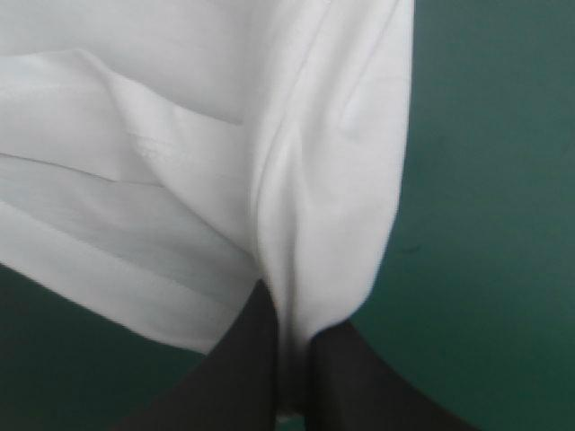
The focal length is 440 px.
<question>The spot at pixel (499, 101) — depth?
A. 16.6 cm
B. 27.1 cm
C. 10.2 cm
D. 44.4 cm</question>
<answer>A</answer>
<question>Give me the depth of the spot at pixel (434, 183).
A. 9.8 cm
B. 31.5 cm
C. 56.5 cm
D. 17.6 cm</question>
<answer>D</answer>
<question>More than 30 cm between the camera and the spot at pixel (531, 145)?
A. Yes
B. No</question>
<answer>B</answer>
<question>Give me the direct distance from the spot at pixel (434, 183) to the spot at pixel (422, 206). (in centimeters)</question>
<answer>1.0 cm</answer>
